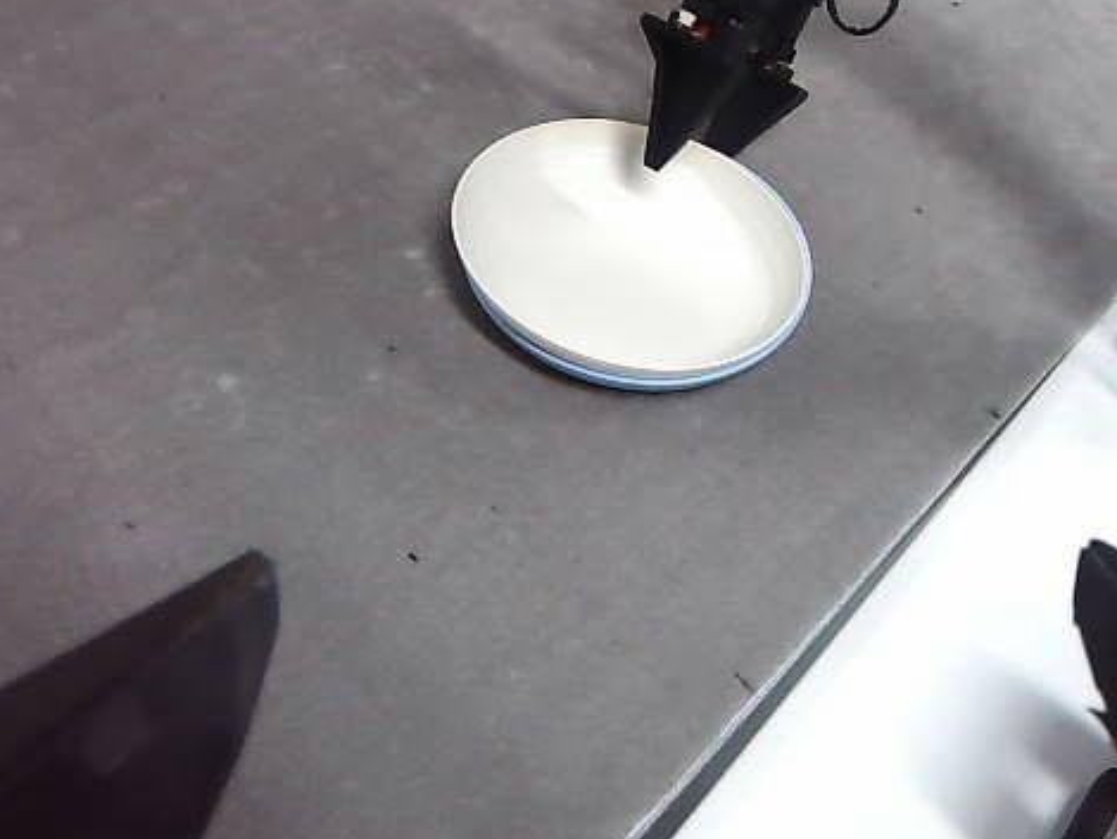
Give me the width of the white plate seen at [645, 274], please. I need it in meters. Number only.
0.204
